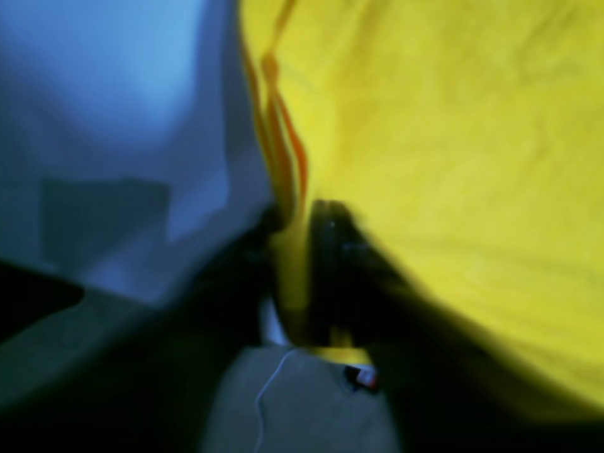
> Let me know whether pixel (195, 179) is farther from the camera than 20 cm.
No.
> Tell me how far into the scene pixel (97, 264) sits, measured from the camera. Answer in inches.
5.2 in.
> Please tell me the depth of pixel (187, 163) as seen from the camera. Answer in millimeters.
122 mm.
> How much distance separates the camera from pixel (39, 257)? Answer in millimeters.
132 mm.
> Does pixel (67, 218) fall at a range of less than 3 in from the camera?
No.
